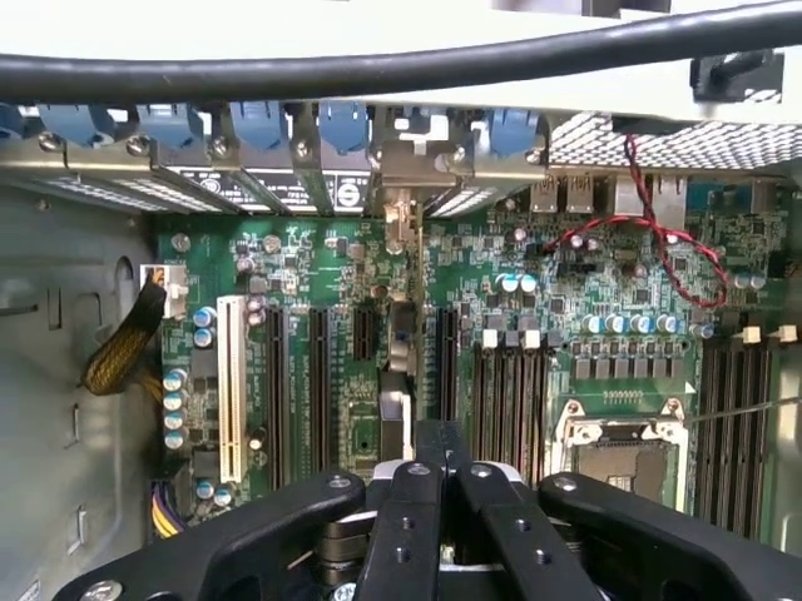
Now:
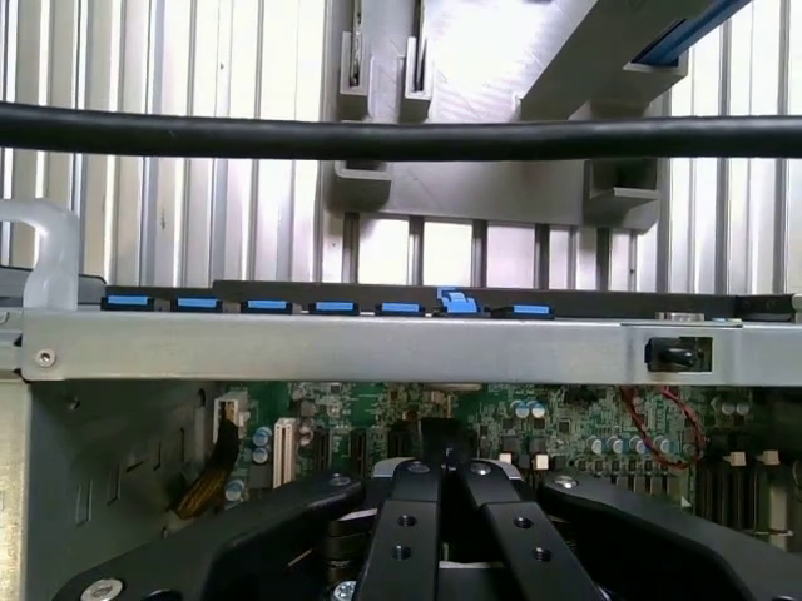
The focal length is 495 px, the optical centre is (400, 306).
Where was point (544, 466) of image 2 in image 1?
[535, 344]
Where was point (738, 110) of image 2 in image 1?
out of view
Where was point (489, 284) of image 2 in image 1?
hidden
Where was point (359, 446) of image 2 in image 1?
[319, 324]
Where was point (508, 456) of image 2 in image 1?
[493, 332]
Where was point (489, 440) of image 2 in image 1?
[471, 319]
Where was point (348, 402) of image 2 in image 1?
[307, 277]
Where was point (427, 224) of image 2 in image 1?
hidden
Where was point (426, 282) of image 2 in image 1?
hidden
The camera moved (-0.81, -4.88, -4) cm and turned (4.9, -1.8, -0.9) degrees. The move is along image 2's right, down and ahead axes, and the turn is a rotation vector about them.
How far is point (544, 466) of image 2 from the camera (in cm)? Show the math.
Same point in image 1: (535, 344)
Lens distortion: small
Without the rotation = (535, 344) rotated by (-4.9, 1.8, 0.9) degrees = (552, 390)
Disparity in y = 390 - 466 = -76 px
Pixels from centre = 390 - 306 = 84 px
Depth = (focal length * move down - pixels from centre * move ahead) / disparity = (495 * (-4.88) - 84 * (-4)) / (-76) = (-2415.6 - (-336)) / (-76) = -2079.6 / (-76) = 27.4 cm
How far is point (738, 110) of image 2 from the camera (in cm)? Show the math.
Same point in image 1: out of view, so can't triangulate
Estimated depth ≈ 32.2 cm
